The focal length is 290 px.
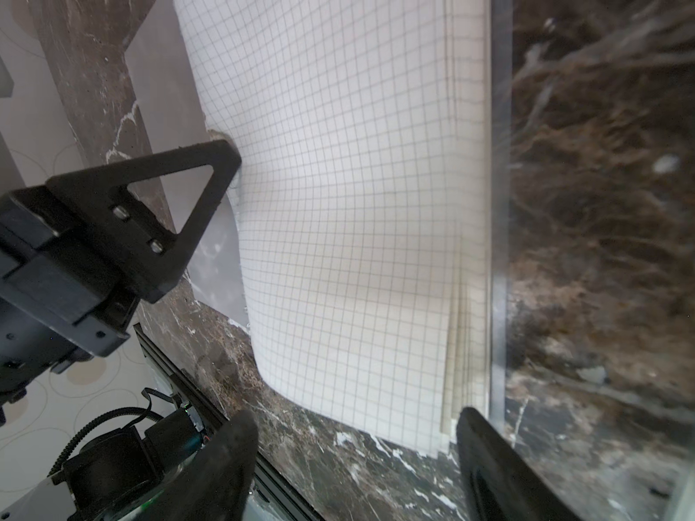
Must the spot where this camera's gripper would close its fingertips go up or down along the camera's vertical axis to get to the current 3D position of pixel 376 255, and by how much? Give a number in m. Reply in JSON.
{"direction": "up", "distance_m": 0.052}

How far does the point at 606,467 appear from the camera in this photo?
0.303ft

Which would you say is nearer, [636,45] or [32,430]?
[636,45]

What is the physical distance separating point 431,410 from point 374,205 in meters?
0.08

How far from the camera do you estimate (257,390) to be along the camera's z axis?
277 mm

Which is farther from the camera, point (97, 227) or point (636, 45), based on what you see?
point (97, 227)

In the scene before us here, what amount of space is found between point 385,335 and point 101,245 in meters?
0.14

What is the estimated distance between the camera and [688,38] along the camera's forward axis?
0.189ft

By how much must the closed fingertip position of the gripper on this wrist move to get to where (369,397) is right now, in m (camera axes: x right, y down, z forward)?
(0.005, 0.000, 0.020)

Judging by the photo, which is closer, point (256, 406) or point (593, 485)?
point (593, 485)

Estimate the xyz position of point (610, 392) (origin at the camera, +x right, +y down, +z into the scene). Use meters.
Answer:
(0.079, 0.037, 0.085)

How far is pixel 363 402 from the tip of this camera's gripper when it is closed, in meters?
0.02

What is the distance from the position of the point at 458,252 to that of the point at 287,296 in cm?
8.3

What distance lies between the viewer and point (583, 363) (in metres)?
0.09

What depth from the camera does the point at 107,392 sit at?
62.4 centimetres

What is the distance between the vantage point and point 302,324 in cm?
13.7

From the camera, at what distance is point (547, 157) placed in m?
0.08

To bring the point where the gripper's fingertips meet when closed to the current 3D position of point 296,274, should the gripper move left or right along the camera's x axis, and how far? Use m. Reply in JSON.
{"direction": "left", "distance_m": 0.028}

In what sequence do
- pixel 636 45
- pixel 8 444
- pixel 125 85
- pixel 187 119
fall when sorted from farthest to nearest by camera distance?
1. pixel 8 444
2. pixel 125 85
3. pixel 187 119
4. pixel 636 45

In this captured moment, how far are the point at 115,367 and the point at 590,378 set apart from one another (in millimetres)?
795

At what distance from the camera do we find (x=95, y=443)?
0.36m

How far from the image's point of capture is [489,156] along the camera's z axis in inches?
3.50

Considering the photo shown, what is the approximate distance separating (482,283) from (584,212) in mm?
35

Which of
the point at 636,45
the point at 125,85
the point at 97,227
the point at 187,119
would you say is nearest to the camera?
the point at 636,45

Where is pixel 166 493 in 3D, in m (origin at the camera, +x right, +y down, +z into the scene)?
(-0.039, 0.047, 0.064)

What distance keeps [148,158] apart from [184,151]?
0.055ft

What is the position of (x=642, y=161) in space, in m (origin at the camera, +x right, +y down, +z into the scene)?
(0.070, -0.022, 0.067)
